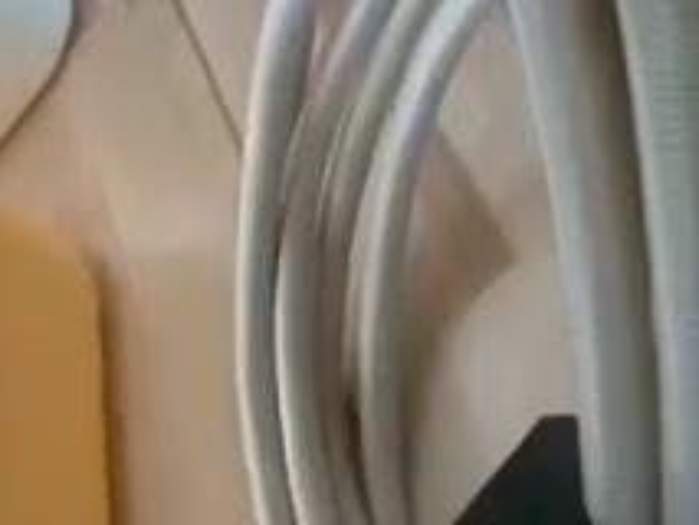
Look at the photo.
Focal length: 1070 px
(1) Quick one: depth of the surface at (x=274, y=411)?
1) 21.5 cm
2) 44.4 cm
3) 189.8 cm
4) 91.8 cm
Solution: 1) 21.5 cm
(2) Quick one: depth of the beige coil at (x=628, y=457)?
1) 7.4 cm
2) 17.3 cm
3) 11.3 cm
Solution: 1) 7.4 cm
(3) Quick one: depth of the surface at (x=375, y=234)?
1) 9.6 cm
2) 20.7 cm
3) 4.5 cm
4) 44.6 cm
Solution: 2) 20.7 cm
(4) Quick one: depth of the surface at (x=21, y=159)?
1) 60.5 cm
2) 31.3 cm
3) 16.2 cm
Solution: 2) 31.3 cm
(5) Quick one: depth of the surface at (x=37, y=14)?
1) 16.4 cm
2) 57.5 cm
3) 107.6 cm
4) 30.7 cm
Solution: 4) 30.7 cm
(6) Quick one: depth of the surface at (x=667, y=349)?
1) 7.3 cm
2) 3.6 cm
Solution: 1) 7.3 cm
